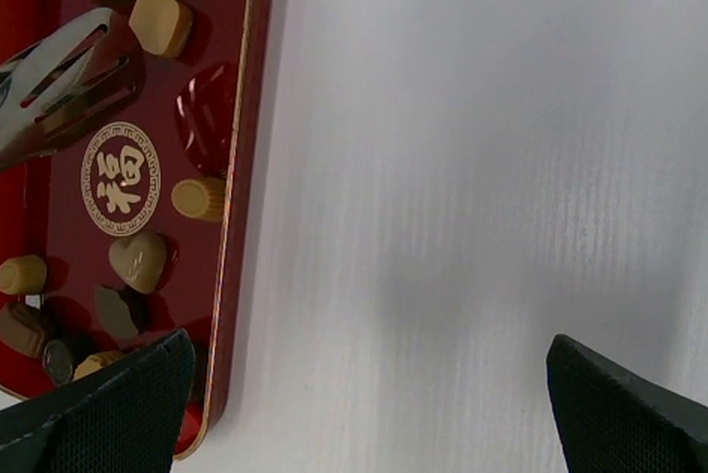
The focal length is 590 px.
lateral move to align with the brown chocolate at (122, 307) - left: 115 mm
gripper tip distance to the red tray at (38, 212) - 249 mm
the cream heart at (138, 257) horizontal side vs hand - left
